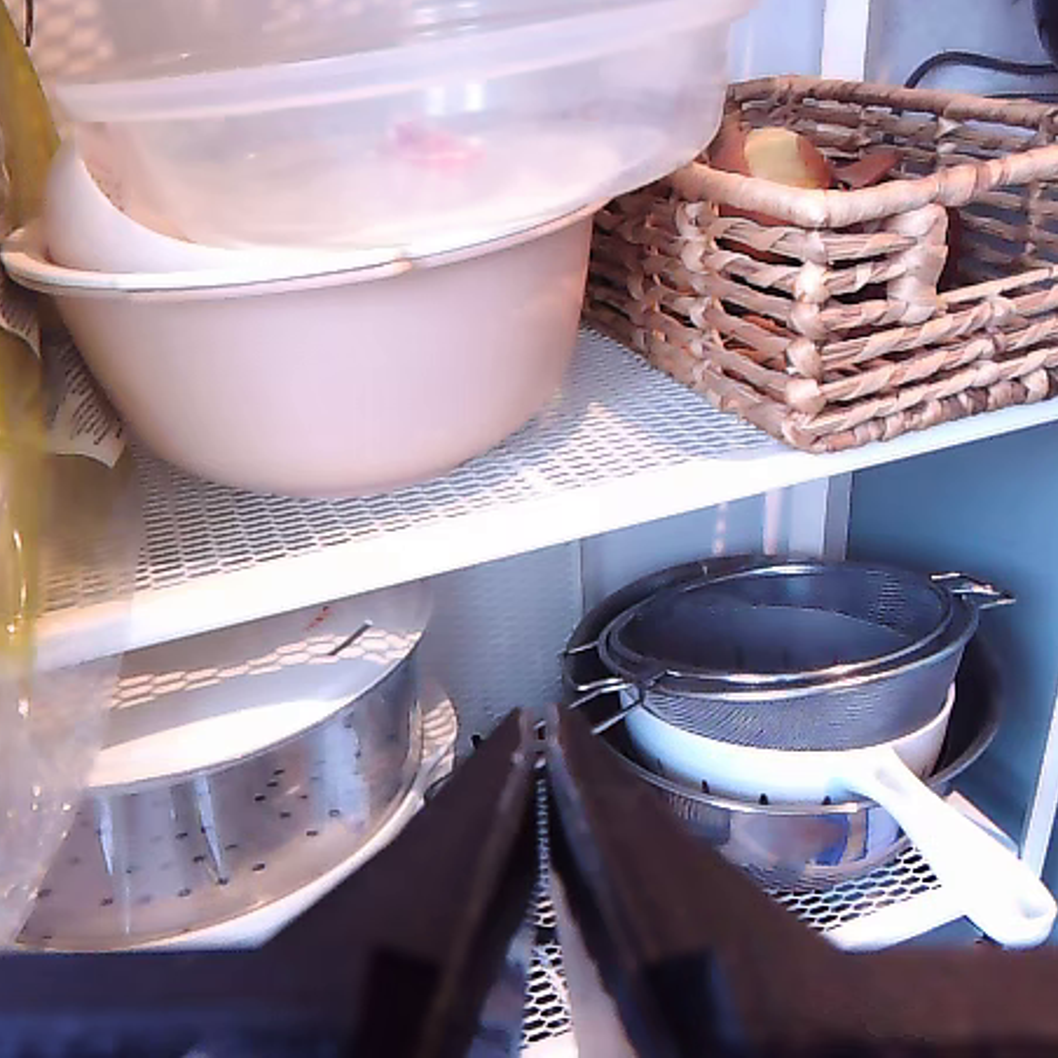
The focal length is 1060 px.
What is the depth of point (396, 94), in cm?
33.0
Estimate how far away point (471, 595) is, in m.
0.759
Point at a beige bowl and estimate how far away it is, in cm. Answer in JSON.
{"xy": [333, 385], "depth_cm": 38.5}
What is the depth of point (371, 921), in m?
0.082
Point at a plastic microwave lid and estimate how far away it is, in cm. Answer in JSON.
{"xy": [490, 38], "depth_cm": 33.3}
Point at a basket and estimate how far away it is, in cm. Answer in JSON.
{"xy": [988, 279], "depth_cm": 46.7}
